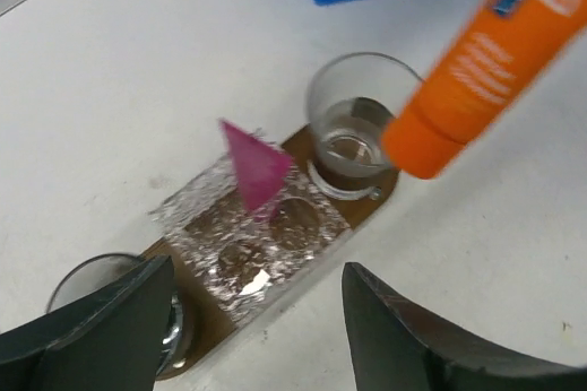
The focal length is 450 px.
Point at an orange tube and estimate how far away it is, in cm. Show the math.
Location: (499, 44)
Edges: (476, 13), (536, 77)
Size in the image = sqrt((536 - 476)^2 + (77 - 13)^2) = 88 px
Actual size: about 2.7 cm
Depth = focal length * actual size / size in the image = 450 * 2.7 / 88 = 13.8 cm
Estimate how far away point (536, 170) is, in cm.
42.0
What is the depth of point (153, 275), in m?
0.13
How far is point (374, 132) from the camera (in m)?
0.37
